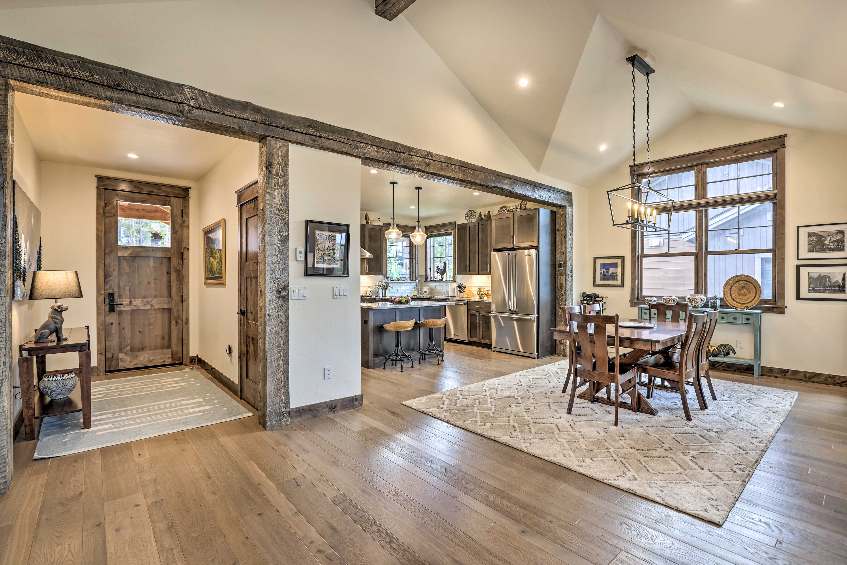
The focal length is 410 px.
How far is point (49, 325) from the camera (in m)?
3.537
